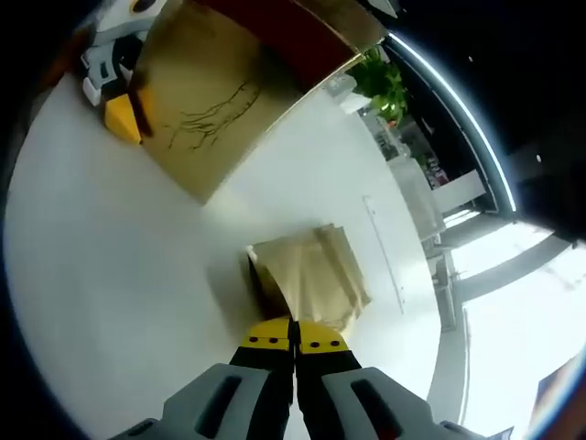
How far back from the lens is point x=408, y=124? 430.9 cm
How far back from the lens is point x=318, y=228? 24.6 cm
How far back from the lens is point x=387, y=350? 26.9 cm
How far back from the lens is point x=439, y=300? 117.5 cm
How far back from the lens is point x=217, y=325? 11.8 cm
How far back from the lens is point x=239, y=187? 18.3 cm
